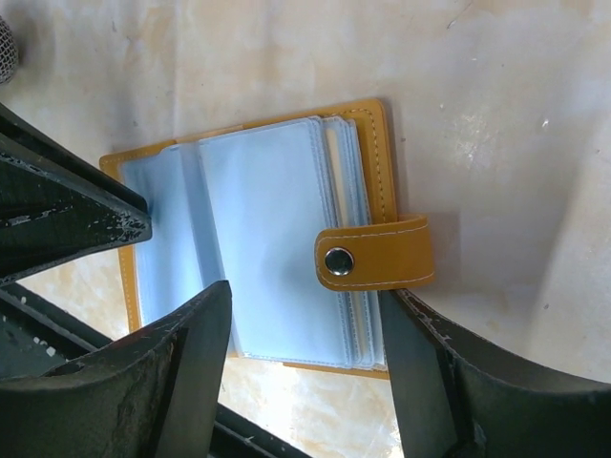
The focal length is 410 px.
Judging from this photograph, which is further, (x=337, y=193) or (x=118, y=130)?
(x=118, y=130)

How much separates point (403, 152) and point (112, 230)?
0.420 feet

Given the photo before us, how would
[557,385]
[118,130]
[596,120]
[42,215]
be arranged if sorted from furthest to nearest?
1. [118,130]
2. [42,215]
3. [596,120]
4. [557,385]

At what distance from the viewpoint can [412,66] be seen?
5.25 inches

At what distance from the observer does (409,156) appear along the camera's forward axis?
5.50 inches

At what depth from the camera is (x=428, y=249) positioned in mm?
133

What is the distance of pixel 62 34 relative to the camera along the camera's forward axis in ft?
0.726

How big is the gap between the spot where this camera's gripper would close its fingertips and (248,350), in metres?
0.053

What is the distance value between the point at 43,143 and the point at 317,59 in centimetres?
11.5

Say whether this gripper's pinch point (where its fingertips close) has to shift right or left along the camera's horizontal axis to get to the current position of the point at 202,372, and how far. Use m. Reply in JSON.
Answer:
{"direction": "left", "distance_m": 0.027}

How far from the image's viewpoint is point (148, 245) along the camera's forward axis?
8.23 inches

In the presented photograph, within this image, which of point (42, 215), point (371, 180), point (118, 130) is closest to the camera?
point (371, 180)

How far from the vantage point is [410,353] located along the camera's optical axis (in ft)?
0.343

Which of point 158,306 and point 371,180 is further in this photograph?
point 158,306

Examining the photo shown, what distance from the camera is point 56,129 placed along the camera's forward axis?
24.1 centimetres

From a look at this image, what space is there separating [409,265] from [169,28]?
5.77 inches

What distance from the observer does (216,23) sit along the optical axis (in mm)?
169

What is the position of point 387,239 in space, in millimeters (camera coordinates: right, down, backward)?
(25, 3, -127)

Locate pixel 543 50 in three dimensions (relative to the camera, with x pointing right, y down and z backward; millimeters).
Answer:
(67, -51, -114)

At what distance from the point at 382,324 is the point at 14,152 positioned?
144 mm

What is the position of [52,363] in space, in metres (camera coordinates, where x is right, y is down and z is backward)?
(-0.184, 0.098, -0.302)

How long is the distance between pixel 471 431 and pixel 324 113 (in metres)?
0.117

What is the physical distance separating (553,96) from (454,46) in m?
0.033

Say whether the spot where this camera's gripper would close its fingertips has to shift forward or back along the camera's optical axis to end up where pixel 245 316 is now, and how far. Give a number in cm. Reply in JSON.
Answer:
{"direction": "forward", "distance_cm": 3.0}

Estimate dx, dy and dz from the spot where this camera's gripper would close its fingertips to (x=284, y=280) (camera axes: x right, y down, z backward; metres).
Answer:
(-0.009, -0.001, -0.016)

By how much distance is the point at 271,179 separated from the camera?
6.29 inches

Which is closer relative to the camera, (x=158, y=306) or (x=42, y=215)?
(x=42, y=215)
